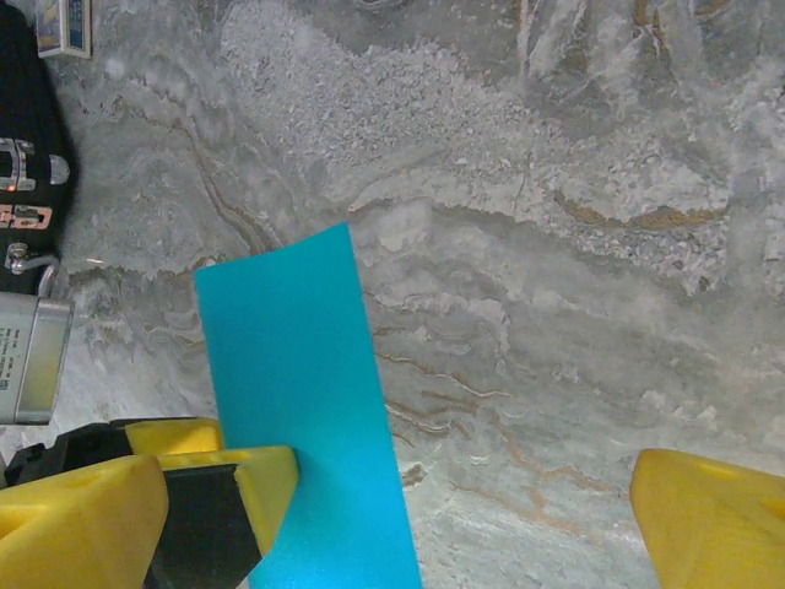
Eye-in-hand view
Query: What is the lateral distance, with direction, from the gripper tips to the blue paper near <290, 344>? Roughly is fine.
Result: left by 5 centimeters
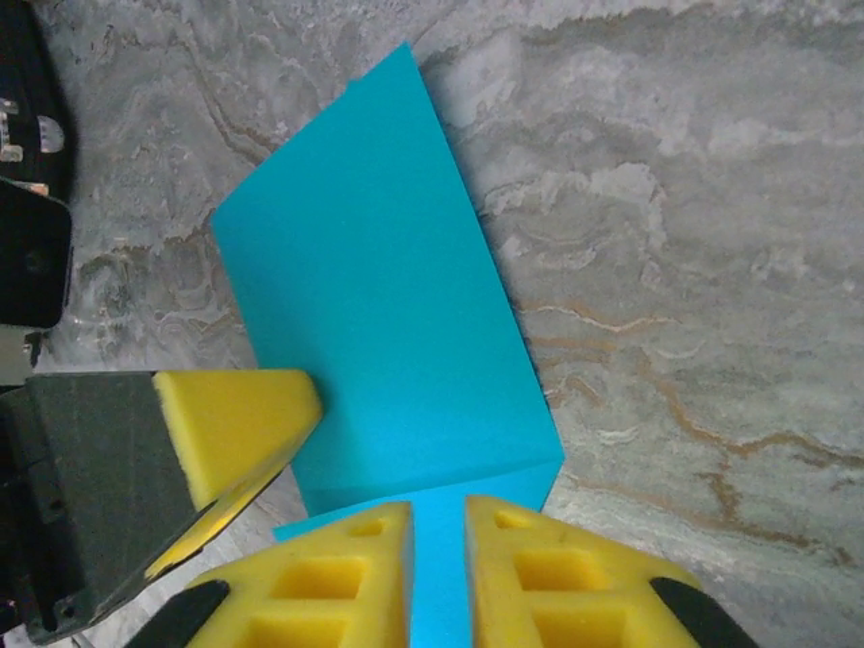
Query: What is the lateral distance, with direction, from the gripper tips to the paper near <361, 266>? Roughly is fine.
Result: left by 2 centimeters
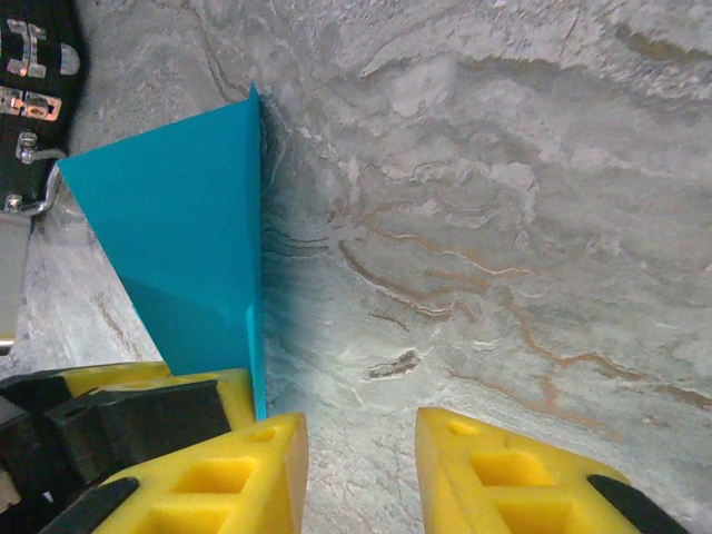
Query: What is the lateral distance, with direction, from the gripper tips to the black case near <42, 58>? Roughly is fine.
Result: left by 24 centimeters
